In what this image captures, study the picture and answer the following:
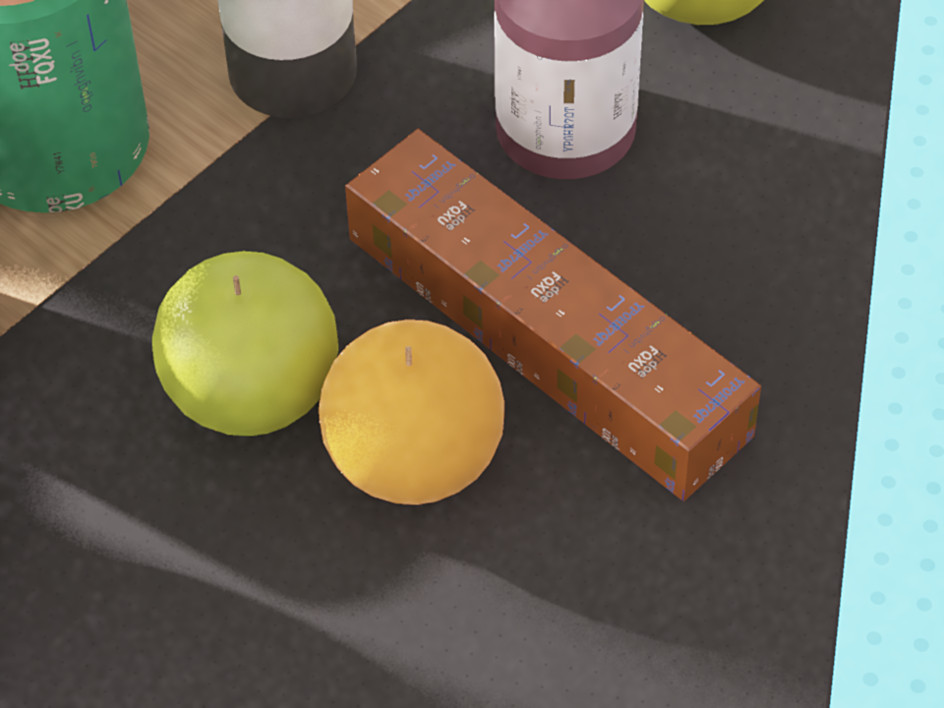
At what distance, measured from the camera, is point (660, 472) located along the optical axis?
1.053 m

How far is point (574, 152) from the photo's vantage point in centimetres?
113.9

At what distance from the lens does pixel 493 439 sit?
3.365 feet

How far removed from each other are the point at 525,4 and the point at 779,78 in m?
0.162

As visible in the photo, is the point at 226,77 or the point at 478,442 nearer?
the point at 478,442

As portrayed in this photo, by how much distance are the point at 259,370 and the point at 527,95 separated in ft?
0.608

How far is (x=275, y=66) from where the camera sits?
1.147 meters

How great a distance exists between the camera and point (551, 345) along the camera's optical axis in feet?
3.460

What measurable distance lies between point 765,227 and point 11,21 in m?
0.341

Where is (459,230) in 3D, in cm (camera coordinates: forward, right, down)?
(108.8, -0.5, -5.2)

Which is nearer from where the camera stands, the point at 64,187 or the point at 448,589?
the point at 448,589

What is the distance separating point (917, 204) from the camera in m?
2.086

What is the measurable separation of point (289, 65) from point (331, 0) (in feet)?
0.126

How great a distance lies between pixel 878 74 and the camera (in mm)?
1188

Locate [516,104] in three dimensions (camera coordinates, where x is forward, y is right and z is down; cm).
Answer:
(112.6, 2.0, -11.0)

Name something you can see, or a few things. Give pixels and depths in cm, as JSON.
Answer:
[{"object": "box", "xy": [554, 314], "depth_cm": 106.2}]

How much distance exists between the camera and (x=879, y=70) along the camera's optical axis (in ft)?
3.901

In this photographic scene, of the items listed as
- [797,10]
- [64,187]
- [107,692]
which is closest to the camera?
[107,692]
